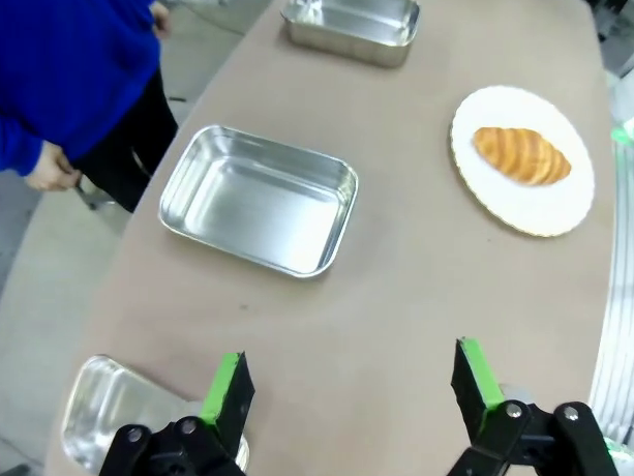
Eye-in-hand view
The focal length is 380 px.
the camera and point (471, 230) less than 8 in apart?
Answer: No.
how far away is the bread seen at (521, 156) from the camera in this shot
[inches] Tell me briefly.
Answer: About 15.6 in from the camera.
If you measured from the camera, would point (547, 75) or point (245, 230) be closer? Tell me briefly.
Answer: point (245, 230)
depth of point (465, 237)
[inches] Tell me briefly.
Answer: The depth is 15.8 in.
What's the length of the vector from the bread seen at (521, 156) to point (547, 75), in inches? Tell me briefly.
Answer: The distance is about 9.0 in.
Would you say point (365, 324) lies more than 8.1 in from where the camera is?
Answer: Yes.
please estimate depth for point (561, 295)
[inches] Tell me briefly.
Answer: Looks like 15.0 in.
